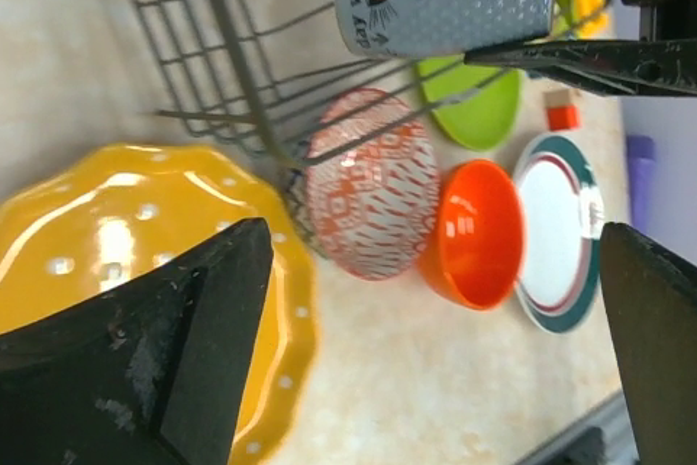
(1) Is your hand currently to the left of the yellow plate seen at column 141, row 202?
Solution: Nope.
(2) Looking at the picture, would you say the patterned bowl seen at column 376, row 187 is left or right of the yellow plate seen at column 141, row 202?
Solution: Right.
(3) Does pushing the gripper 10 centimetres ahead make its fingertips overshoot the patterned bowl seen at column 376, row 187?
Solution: Nope.
